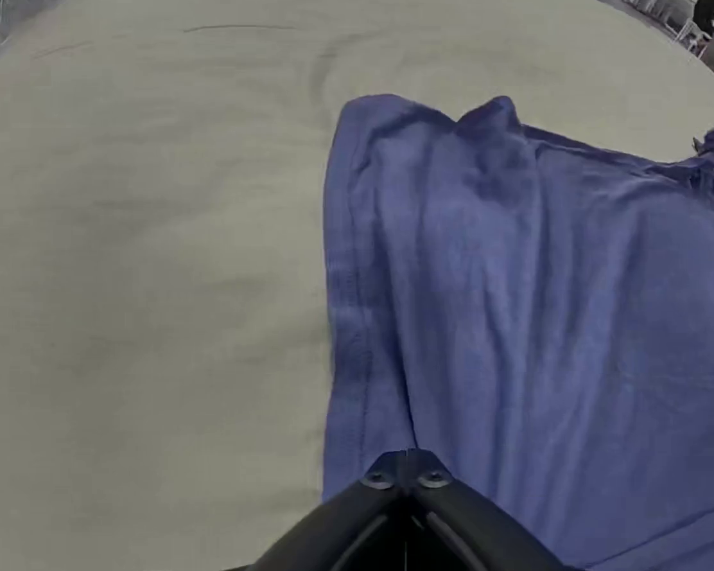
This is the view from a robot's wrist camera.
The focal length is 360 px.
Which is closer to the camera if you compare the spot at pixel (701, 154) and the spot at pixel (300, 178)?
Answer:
the spot at pixel (300, 178)
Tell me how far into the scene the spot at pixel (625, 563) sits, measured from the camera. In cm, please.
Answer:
approx. 12.0 centimetres
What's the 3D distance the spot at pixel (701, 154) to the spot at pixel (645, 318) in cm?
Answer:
approx. 33.8 centimetres
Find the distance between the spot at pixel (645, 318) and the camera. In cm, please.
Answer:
approx. 19.4 centimetres
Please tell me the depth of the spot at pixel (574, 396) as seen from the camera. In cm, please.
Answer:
approx. 16.8 centimetres
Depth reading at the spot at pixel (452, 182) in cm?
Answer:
approx. 23.6 centimetres
